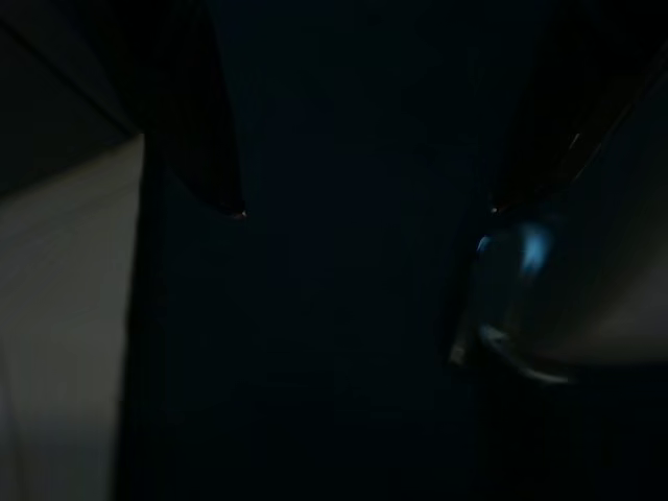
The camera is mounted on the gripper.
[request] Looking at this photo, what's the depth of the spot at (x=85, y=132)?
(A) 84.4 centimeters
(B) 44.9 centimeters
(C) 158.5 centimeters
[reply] (A)
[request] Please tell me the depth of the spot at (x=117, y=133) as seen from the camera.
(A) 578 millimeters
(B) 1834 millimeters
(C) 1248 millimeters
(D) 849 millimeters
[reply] (D)
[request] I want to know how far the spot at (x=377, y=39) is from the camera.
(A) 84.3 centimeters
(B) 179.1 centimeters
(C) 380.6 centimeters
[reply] (A)
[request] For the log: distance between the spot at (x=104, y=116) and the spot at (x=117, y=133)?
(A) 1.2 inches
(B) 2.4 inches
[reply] (B)
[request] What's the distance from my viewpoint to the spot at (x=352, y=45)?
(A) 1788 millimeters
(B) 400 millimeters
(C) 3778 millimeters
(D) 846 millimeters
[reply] (D)
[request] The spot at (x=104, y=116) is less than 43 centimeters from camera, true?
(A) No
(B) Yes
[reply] (A)
